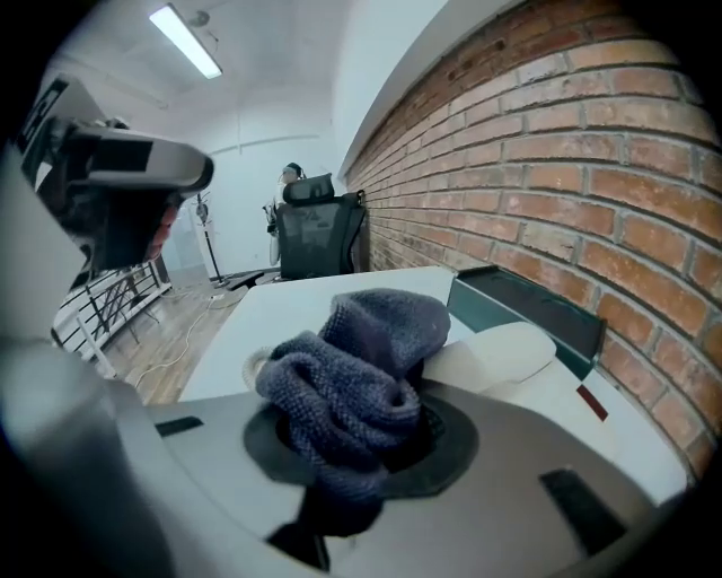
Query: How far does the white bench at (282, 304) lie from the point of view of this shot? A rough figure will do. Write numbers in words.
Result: thirty-six centimetres
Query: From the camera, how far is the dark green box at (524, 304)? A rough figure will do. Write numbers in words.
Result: twenty centimetres
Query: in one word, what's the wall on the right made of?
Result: brick
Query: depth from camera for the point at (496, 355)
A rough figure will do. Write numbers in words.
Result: eleven centimetres
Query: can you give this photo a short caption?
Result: crumpled cloth at a robot gripper
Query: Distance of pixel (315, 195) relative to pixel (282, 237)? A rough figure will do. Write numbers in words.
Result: thirty-four centimetres
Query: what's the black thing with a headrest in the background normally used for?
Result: sitting on
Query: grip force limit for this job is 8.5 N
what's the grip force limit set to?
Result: the grip force limit is 8.5 N.
